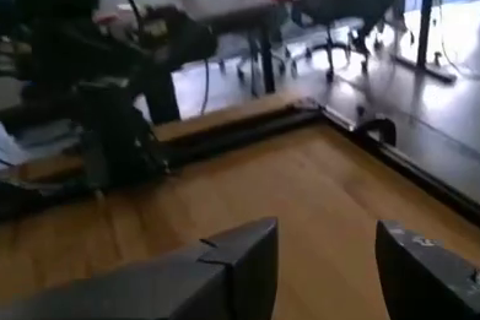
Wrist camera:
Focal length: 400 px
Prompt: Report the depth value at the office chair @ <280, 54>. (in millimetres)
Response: 3647 millimetres.

